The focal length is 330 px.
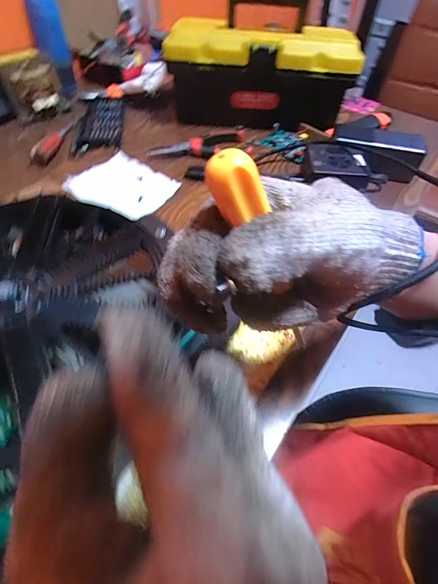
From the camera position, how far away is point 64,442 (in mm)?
85

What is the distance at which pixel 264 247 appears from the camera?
13.4 centimetres

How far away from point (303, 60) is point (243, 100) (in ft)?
0.347

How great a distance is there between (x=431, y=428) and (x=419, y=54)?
1.105m

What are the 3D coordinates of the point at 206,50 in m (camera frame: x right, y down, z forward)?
(-0.019, -0.347, 0.476)

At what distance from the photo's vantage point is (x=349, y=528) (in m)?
0.251

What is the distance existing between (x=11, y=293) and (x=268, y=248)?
19.8cm

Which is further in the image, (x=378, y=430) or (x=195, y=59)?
(x=195, y=59)

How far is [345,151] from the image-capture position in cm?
44.5

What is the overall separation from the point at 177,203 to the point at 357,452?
347mm

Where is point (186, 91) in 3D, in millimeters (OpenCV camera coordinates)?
(-58, -357, 589)

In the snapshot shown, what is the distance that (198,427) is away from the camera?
9.6 centimetres

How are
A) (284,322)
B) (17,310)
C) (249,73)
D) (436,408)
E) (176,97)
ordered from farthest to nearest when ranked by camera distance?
1. (176,97)
2. (249,73)
3. (436,408)
4. (17,310)
5. (284,322)

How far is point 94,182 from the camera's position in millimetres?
454

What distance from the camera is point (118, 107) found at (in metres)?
0.573

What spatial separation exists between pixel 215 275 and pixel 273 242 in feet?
0.090

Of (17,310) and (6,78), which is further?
(6,78)

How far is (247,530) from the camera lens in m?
0.089

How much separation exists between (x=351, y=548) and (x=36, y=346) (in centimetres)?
26.7

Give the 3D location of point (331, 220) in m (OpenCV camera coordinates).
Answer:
(0.051, -0.033, 0.151)

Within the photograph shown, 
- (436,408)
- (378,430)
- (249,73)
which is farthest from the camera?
(249,73)

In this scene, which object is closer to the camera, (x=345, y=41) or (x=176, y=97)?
(x=345, y=41)

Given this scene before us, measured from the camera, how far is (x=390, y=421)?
262 millimetres
